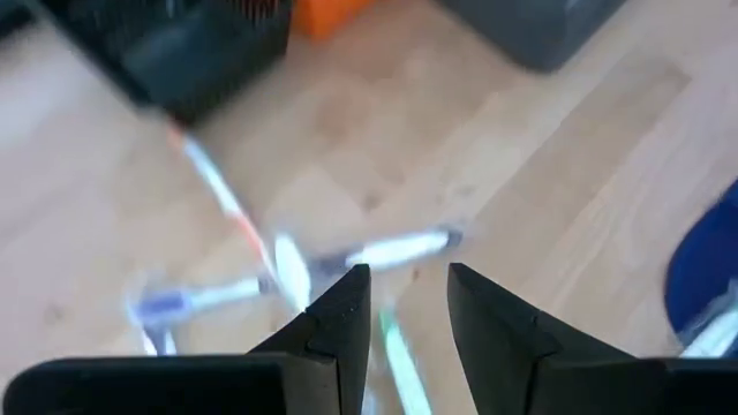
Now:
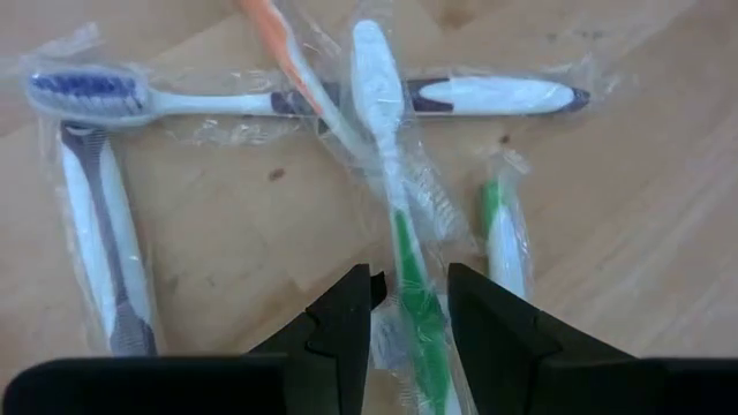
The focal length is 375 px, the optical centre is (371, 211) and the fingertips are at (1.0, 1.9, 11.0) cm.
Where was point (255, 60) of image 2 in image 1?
[248, 263]
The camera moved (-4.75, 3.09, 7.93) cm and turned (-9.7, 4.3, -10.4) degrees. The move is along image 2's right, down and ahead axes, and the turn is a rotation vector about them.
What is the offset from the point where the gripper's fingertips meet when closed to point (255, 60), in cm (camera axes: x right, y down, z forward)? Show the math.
In image 1: (248, 263)
Lens distortion: small
With the camera's turn undone = (248, 263) rotated by (9.7, -4.3, 10.4) degrees = (215, 174)
Parallax in y = 174 - 60 = 114 px
Pixels from centre = 174 - 211 = -37 px
Depth = (focal length * move down - pixels from centre * move ahead) / parallax = (375 * 3.09 - (-37) * 7.93) / 114 = (1158.75 - (-293.41)) / 114 = 1452.16 / 114 = 12.7 cm
Right of the camera = (x - centre x) * depth / focal length = (255 - 371) * 12.7 / 375 = -3.9 cm
Down from the camera = (y - centre y) * depth / focal length = (60 - 211) * 12.7 / 375 = -5.1 cm
From the fingertips = (right, down, depth) - fingertips = (-3.9, -5.1, 12.7) - (1.0, 1.9, 11.0) = (-4.9, -7.0, 1.7) cm
If I closed now, would that point be between the fingertips? no
